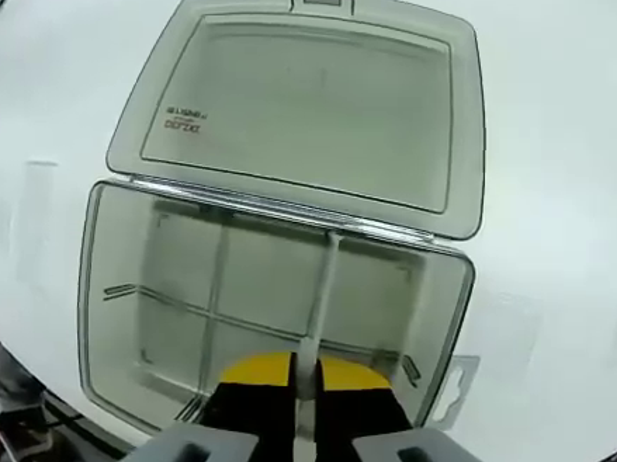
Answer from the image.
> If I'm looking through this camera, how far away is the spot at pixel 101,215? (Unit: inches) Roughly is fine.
4
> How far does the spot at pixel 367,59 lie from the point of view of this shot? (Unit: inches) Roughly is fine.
5
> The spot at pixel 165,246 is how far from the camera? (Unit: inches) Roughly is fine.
6
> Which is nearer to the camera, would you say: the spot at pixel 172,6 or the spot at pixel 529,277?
spot at pixel 529,277
